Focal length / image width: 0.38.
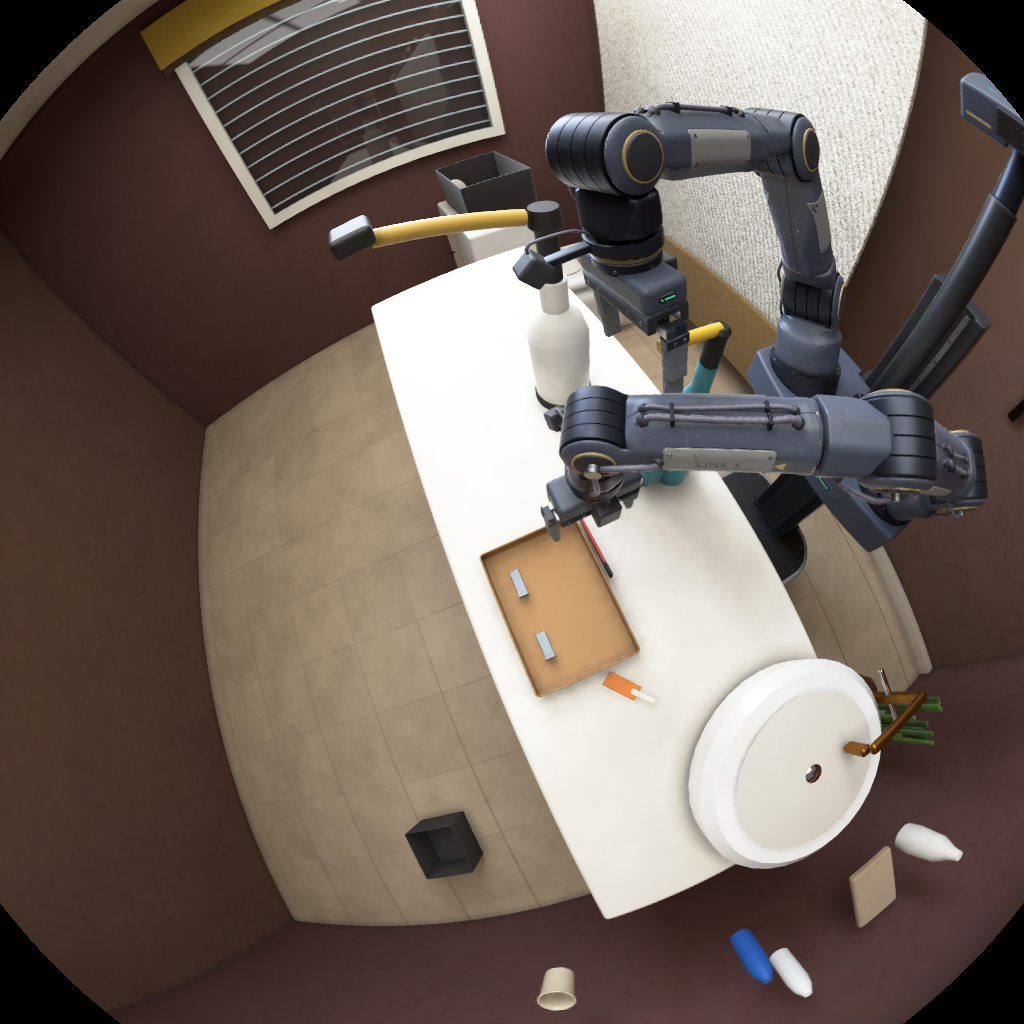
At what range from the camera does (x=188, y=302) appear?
153.1 cm

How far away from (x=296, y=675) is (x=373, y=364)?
181.7 cm

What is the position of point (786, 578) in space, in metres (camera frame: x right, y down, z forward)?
(0.970, 0.235, 1.121)

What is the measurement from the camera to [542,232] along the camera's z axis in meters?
0.43

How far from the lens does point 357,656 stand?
5.001 feet

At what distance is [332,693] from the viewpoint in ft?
4.84

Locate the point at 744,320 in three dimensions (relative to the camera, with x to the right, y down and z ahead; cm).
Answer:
(100.4, -82.7, 132.6)

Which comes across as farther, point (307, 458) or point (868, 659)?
point (307, 458)

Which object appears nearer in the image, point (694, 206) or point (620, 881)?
point (620, 881)

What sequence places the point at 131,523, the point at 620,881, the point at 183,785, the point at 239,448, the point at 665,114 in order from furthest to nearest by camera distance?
1. the point at 239,448
2. the point at 131,523
3. the point at 183,785
4. the point at 620,881
5. the point at 665,114

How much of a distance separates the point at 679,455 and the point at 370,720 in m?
1.62

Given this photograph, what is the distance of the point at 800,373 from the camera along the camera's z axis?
561 mm

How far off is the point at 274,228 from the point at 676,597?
2517mm

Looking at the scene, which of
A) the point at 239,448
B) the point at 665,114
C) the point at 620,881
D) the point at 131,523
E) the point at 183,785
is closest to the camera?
the point at 665,114

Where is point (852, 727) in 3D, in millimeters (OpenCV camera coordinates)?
(524, 331, 366)

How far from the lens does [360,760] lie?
134.3cm

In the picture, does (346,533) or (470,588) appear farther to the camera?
(346,533)

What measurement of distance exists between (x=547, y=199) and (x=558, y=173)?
2516 millimetres

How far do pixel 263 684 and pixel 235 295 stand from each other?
2.23m

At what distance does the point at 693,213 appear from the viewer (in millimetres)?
1230

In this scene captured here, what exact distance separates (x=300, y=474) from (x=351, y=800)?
66.87 inches

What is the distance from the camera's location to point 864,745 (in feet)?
1.02

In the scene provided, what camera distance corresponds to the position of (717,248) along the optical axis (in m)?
1.24
